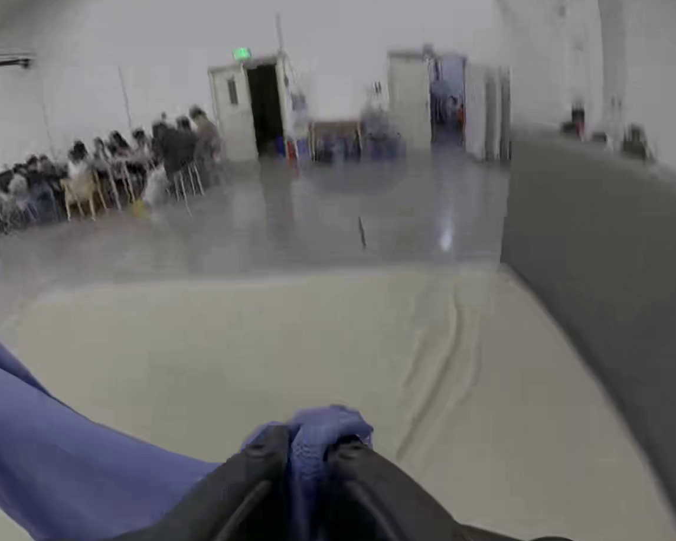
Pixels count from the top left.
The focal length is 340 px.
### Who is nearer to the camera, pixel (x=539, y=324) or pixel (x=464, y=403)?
pixel (x=464, y=403)

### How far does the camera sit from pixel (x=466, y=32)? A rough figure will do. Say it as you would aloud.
two hundred twenty-eight inches

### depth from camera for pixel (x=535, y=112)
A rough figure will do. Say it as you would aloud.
two hundred fifty-nine inches

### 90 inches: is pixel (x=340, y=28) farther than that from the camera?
yes

